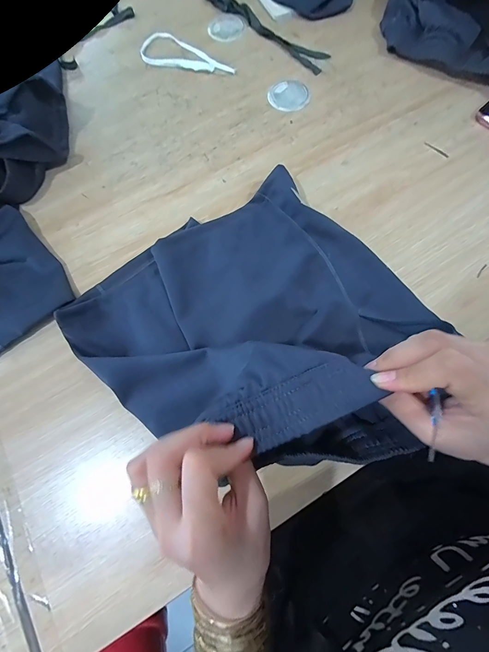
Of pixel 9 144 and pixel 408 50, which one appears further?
pixel 408 50

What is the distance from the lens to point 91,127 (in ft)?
1.629

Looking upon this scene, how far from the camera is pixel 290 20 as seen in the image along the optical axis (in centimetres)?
55.4

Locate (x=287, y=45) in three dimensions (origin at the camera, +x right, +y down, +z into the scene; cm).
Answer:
(7.3, -48.1, 53.9)

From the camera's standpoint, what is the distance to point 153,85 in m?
0.524

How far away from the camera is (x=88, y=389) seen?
1.215 feet

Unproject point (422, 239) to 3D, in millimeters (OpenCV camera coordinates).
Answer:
(235, -114, 414)

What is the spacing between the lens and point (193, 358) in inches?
13.86

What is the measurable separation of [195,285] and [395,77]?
48.1 cm

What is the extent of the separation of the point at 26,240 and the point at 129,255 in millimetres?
141

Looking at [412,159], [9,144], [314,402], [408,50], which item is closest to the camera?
[314,402]

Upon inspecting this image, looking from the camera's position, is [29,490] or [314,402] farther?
[29,490]

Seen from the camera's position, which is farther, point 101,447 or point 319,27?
point 319,27

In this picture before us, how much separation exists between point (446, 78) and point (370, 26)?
17.5cm

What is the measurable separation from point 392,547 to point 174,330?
338 millimetres

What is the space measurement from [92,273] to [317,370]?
1.119 feet

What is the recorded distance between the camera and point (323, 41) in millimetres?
544

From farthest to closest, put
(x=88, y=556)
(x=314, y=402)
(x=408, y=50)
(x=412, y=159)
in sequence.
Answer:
(x=408, y=50), (x=412, y=159), (x=88, y=556), (x=314, y=402)

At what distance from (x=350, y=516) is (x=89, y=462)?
299 millimetres

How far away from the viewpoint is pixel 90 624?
29.7cm

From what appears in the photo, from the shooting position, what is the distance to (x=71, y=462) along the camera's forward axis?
350 mm

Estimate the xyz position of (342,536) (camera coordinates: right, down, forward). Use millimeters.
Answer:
(109, 232, 347)

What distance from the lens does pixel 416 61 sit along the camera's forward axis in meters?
0.504
